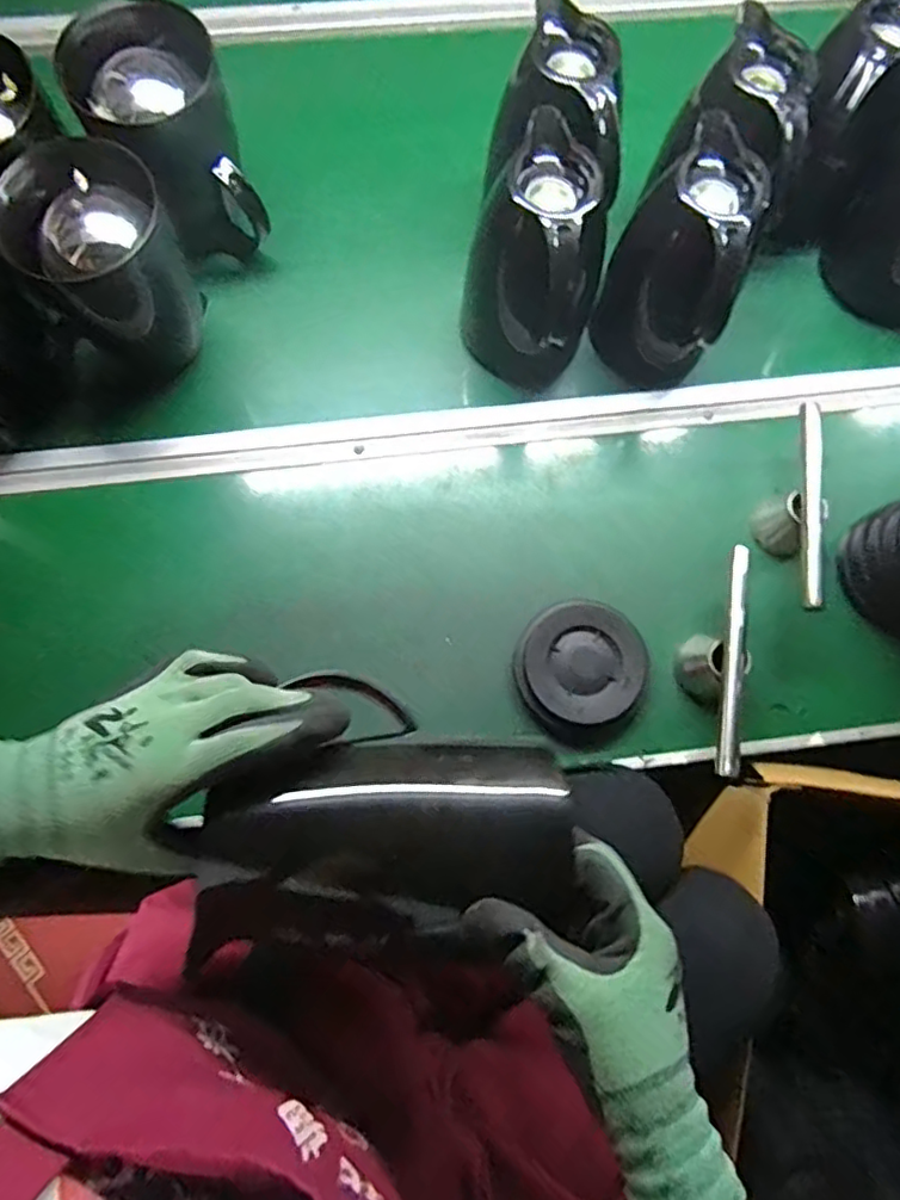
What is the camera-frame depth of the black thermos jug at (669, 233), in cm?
65.8
